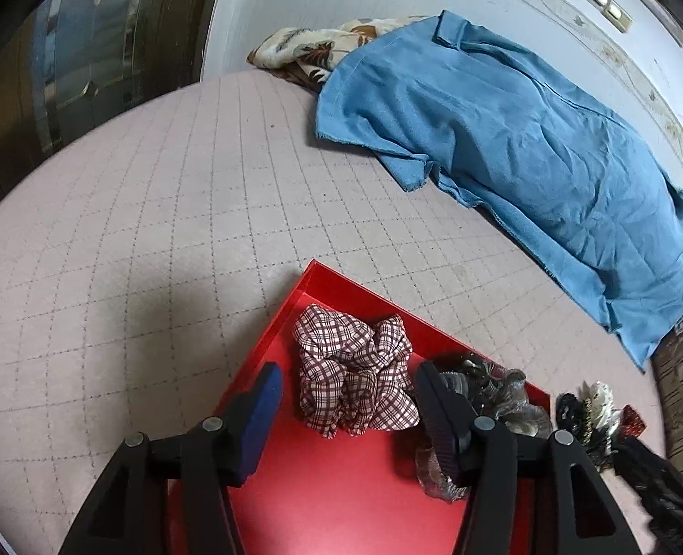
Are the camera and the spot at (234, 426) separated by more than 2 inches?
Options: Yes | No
Yes
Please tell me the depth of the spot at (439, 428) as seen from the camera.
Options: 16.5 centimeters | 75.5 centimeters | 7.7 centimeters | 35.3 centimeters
7.7 centimeters
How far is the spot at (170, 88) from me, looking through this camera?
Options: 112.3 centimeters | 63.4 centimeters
63.4 centimeters
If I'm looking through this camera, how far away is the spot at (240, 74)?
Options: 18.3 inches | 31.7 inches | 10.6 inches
18.3 inches
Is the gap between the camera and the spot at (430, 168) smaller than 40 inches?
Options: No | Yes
Yes
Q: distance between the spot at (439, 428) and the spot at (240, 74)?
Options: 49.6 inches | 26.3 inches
26.3 inches
